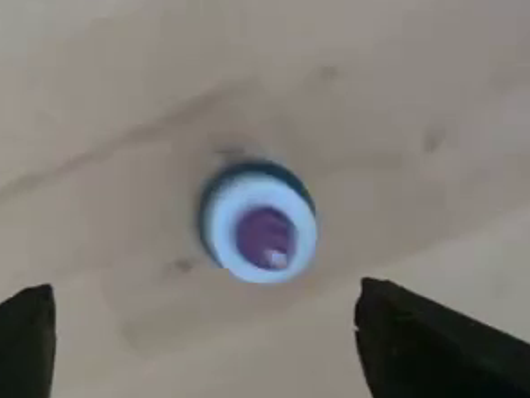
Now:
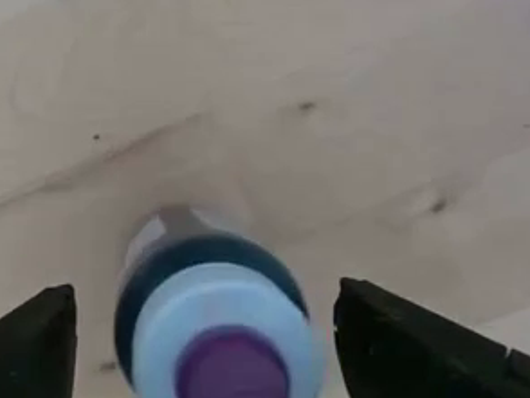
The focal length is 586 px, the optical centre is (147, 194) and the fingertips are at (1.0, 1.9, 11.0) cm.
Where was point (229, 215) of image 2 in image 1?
[269, 155]
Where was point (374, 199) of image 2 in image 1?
[379, 141]
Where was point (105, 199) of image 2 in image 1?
[176, 146]
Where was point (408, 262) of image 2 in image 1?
[404, 188]
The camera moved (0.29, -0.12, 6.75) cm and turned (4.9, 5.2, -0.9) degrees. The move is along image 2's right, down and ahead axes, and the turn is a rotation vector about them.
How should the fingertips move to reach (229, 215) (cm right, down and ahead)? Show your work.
Match in image 1: (269, 155)
Lens distortion: small
Without the rotation = (269, 155) rotated by (-4.9, -5.2, 0.9) degrees = (214, 207)
Parallax in x = 214 - 229 = -15 px
Pixels from centre = 214 - 147 = 67 px
Depth = (focal length × move right - pixels from centre × move ahead) / parallax = (586 × 0.29 - 67 × 6.75) / (-15) = (169.94 - 452.25) / (-15) = -282.31 / (-15) = 18.8 cm
Right of the camera = (x - centre x) × depth / focal length = (229 - 147) × 18.8 / 586 = 2.6 cm
Down from the camera = (y - centre y) × depth / focal length = (215 - 194) × 18.8 / 586 = 0.7 cm
From the fingertips = (right, down, depth) - fingertips = (2.6, 0.7, 18.8) - (1.0, 1.9, 11.0) = (1.6, -1.2, 7.8) cm
Between the fingers? no
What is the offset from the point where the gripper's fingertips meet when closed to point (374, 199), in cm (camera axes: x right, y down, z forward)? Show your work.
Match in image 1: (379, 141)
Lens distortion: small
Without the rotation = (379, 141) rotated by (-4.9, -5.2, 0.9) degrees = (319, 195)
Parallax in x = 319 - 374 = -55 px
Pixels from centre = 319 - 147 = 172 px
Depth = (focal length × move right - pixels from centre × move ahead) / parallax = (586 × 0.29 - 172 × 6.75) / (-55) = (169.94 - 1161) / (-55) = -991.06 / (-55) = 18.0 cm
Right of the camera = (x - centre x) × depth / focal length = (374 - 147) × 18.0 / 586 = 7.0 cm
Down from the camera = (y - centre y) × depth / focal length = (199 - 194) × 18.0 / 586 = 0.2 cm
From the fingertips = (right, down, depth) - fingertips = (7.0, 0.2, 18.0) - (1.0, 1.9, 11.0) = (6.0, -1.7, 7.0) cm
Between the fingers? no
